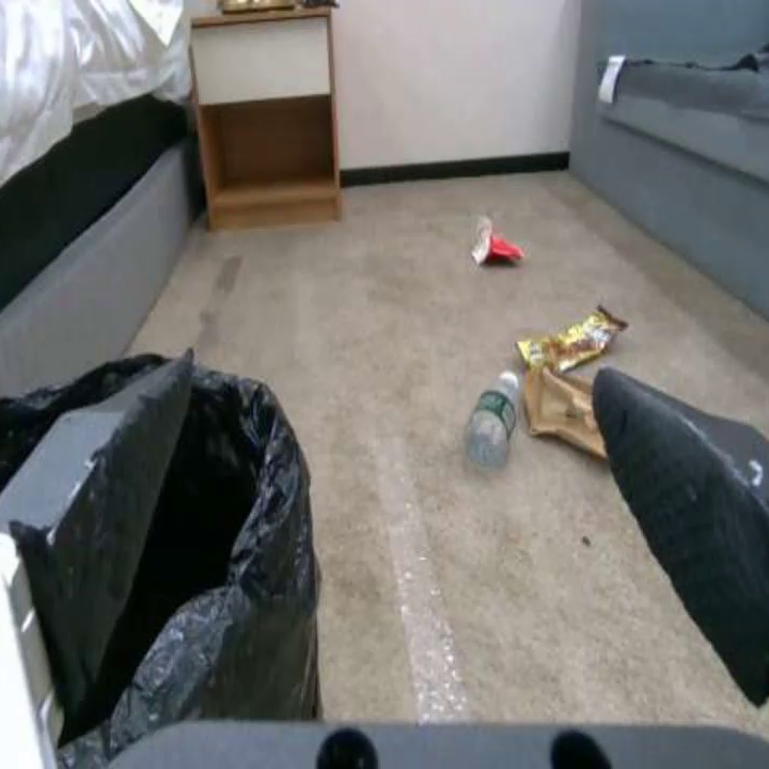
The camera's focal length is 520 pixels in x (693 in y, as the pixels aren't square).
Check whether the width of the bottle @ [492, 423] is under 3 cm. No.
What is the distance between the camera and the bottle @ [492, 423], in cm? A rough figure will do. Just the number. 69
